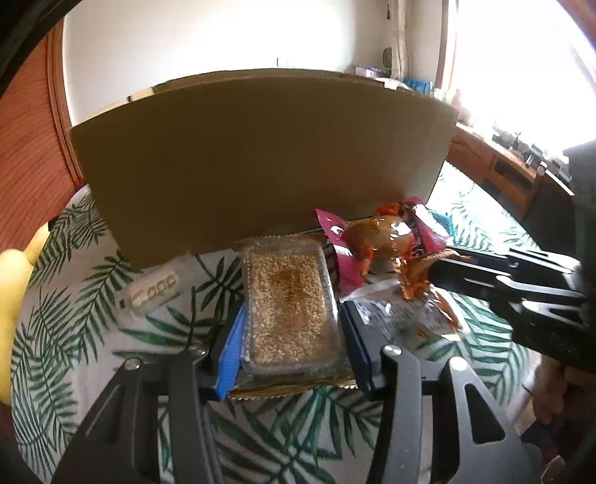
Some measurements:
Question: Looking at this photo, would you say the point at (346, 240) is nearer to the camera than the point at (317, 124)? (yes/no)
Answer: no

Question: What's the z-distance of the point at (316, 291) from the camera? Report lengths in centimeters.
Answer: It's 12.1 centimetres away.

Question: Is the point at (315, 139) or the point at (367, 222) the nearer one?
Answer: The point at (315, 139) is closest.

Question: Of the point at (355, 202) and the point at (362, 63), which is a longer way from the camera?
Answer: The more distant is the point at (362, 63).

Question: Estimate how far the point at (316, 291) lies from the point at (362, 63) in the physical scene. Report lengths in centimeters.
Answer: That's roughly 240.7 centimetres.

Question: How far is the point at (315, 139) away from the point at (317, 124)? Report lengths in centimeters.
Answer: 1.0 centimetres

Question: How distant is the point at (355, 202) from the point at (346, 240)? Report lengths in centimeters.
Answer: Straight line: 5.1 centimetres.

